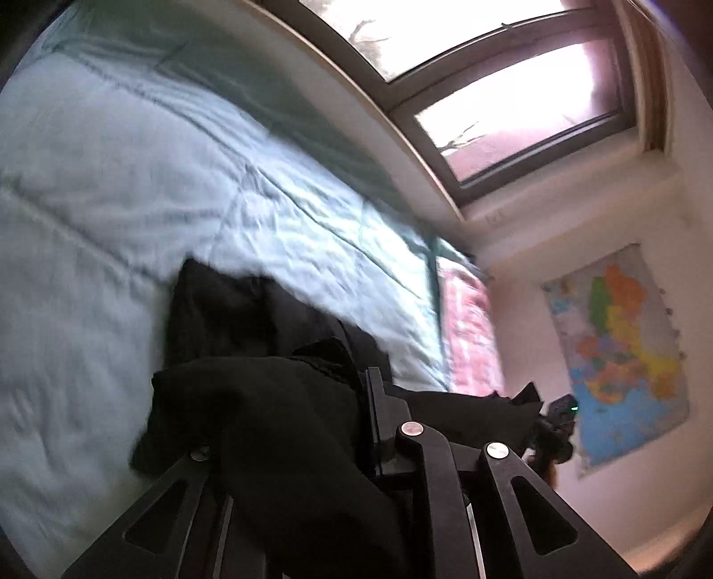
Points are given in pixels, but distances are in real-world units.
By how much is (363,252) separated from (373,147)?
1.182 feet

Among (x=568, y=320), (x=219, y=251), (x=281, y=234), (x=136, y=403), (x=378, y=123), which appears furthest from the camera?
(x=568, y=320)

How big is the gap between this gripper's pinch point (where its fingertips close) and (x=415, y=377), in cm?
65.1

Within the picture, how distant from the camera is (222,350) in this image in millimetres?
303

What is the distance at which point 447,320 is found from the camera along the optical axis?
97.5 cm

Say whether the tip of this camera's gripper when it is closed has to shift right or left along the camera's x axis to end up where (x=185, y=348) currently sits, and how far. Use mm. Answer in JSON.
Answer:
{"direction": "left", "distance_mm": 185}

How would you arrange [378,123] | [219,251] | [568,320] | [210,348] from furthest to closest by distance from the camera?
[568,320], [378,123], [219,251], [210,348]

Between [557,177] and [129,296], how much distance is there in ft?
4.750

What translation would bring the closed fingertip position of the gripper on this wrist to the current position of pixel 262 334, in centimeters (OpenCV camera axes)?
(-11.7, 0.3, 22.3)

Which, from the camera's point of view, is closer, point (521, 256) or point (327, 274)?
point (327, 274)

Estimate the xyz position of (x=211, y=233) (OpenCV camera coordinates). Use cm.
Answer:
(-20.6, -10.7, 36.5)

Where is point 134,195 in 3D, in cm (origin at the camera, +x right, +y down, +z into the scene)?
(-27.9, -14.2, 25.4)

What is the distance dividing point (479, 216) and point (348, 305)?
0.872 m

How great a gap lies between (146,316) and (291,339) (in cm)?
19.5

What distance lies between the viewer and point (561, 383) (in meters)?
0.910

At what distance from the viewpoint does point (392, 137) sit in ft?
2.424

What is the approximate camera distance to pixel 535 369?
101.3cm

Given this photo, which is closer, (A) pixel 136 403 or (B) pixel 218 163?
(A) pixel 136 403

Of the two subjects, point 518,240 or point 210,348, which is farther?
point 518,240

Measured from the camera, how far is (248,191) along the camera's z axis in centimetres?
45.5

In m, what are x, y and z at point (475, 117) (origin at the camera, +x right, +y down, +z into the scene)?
(0.461, -0.695, 0.770)

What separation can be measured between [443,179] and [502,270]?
484 mm

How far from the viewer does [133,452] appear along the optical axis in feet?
0.615

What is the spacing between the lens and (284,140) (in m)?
0.585

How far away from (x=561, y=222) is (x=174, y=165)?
136.9 centimetres

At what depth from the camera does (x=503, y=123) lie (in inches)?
30.73

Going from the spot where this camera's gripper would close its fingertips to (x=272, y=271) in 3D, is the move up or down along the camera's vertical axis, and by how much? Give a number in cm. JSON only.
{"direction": "up", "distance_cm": 9.2}
